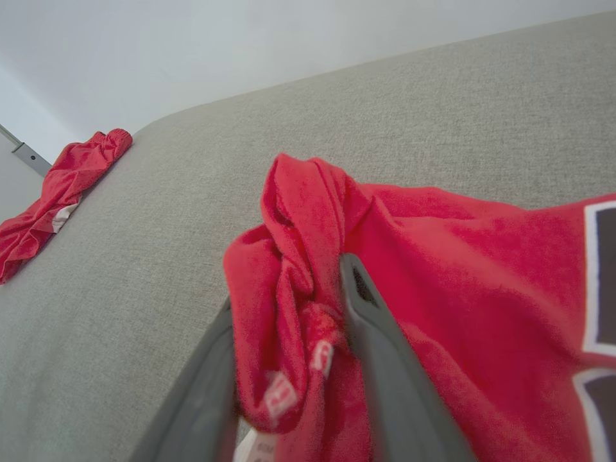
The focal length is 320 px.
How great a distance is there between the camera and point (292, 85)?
367 millimetres

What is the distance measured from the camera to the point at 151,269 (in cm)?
24.1

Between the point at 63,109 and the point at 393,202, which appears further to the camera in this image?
the point at 63,109

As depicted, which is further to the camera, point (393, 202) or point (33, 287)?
point (33, 287)

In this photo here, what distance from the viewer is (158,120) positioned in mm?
525

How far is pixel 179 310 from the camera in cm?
20.2

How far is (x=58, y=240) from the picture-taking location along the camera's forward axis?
0.37 meters

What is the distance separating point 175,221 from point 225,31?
1.444 ft

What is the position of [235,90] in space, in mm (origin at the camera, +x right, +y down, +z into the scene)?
(-142, -275, 638)

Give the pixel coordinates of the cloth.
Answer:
[301, 256]

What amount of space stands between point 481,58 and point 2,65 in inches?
46.32

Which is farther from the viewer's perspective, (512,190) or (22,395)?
(22,395)

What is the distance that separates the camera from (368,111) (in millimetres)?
253

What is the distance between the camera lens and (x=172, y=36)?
60.3 cm

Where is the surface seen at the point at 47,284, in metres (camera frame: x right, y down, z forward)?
(-0.266, 0.055, 0.315)

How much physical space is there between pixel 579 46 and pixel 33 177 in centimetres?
124.4

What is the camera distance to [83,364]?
0.22 m

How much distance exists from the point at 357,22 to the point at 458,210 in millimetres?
435
